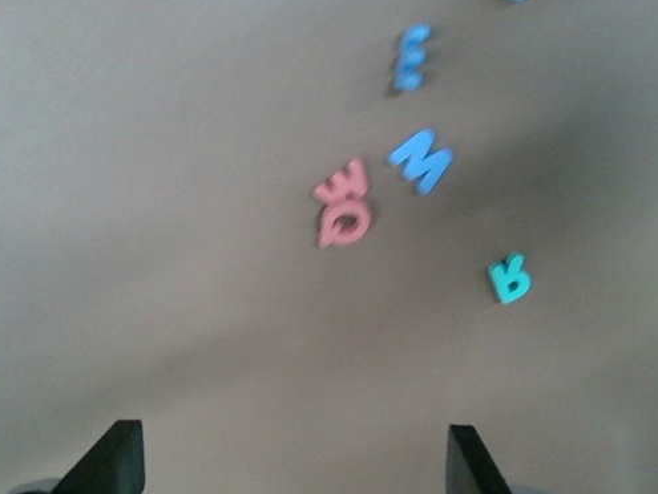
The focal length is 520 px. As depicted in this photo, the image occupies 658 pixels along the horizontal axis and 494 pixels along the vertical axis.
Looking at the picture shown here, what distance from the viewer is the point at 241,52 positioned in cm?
31.1

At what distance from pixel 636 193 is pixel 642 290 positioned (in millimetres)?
87

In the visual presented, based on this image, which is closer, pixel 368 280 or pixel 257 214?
pixel 257 214

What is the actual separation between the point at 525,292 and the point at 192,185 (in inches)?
10.41

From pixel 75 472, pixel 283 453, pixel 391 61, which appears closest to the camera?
pixel 75 472

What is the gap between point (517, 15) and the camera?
0.335 metres

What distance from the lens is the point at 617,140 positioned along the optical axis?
1.236ft

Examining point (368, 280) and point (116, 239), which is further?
point (368, 280)

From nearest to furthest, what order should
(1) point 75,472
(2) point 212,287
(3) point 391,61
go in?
1. (1) point 75,472
2. (3) point 391,61
3. (2) point 212,287

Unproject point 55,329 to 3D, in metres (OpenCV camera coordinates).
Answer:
(-0.184, 0.056, 0.343)

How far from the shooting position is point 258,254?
35.4 cm

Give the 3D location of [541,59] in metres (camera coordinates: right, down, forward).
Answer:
(0.143, -0.127, 0.347)

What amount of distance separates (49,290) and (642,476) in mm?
555

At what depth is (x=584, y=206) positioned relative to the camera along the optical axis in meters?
0.390

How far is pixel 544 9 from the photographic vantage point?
1.104 feet

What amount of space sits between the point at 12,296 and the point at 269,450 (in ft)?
0.717

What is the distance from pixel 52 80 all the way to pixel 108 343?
0.173m

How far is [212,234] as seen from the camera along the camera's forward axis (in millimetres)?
343

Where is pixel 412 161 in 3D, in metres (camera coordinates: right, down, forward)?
(0.056, -0.057, 0.346)

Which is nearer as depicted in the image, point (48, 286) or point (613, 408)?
point (48, 286)

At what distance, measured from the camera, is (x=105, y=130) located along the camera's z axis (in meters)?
0.310

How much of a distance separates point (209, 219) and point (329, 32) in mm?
140

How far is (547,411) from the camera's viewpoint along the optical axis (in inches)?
17.65
